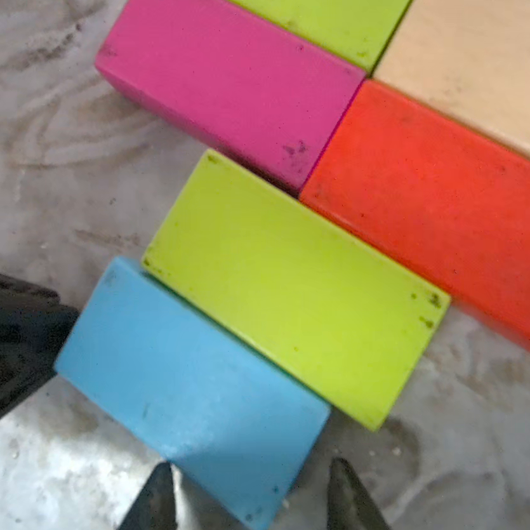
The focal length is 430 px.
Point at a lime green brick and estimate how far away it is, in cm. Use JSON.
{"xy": [280, 275], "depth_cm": 9.1}
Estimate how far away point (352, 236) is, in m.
0.090
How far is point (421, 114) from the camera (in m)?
0.089
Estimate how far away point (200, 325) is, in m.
0.092
